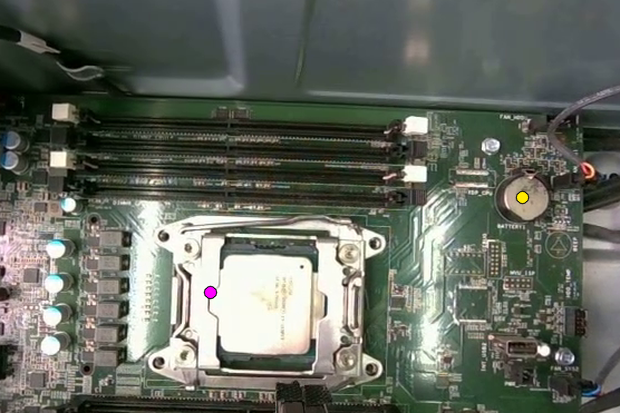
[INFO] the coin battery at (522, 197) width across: 2.4 centimeters.
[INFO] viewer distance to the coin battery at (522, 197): 19.4 centimeters.
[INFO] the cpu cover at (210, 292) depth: 18.9 centimeters.
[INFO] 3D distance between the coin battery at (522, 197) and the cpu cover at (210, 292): 14.3 centimeters.
